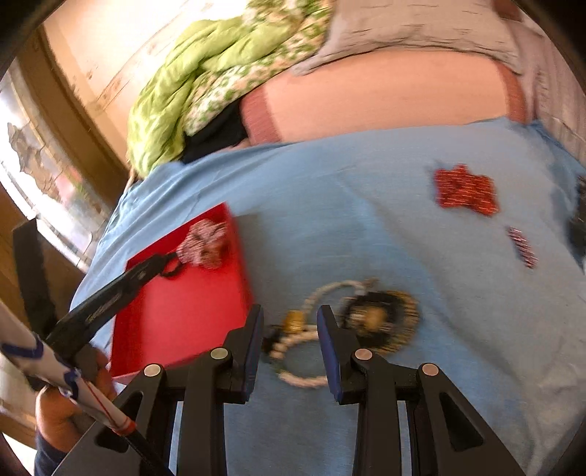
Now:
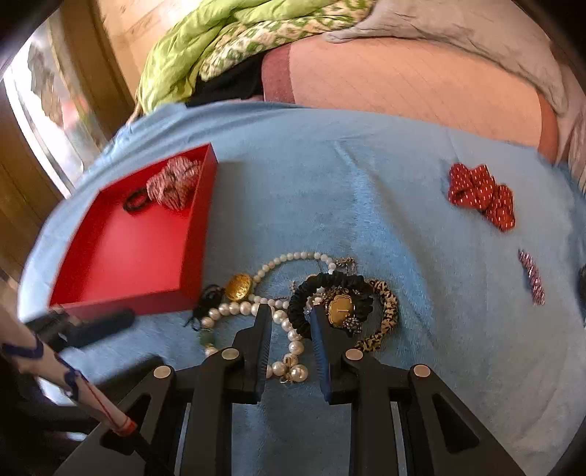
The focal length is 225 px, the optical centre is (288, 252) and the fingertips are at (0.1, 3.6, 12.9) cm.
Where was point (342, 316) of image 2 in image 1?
[378, 323]
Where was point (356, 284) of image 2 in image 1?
[385, 298]
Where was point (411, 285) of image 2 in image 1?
[424, 287]
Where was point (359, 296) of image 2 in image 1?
[387, 305]
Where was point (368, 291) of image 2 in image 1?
[393, 300]
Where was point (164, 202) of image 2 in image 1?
[201, 264]
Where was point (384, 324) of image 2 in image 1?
[409, 322]
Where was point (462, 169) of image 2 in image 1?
[445, 174]
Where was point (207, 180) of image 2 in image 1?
[235, 237]
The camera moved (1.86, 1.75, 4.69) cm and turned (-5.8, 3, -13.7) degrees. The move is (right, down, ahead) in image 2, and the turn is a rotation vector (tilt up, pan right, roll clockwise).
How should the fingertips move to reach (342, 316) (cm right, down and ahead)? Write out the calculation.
Match in image 1: (378, 323)
Lens distortion: small
With the camera's turn undone = (378, 323) rotated by (5.8, -3, 13.7) degrees = (347, 315)
Parallax in x = 347 − 342 = 5 px, too small to triangulate
Estimated depth ≈ 14.6 cm
Right of the camera ≈ 3.6 cm
Down from the camera ≈ 4.3 cm
Offset = (right, down, depth) − fingertips = (3.6, 4.3, 14.6) − (0.1, 3.6, 12.9) = (3.5, 0.7, 1.7) cm
Is that point where the fingertips would close? maybe
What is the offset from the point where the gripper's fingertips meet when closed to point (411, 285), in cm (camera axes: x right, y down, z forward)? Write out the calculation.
Match in image 1: (424, 287)
Lens distortion: too large to triangulate
Estimated depth ≈ 15.2 cm
Right of the camera ≈ 9.3 cm
Down from the camera ≈ 2.5 cm
Offset = (right, down, depth) − fingertips = (9.3, 2.5, 15.2) − (0.1, 3.6, 12.9) = (9.2, -1.1, 2.3) cm
Is that point where the fingertips would close? no
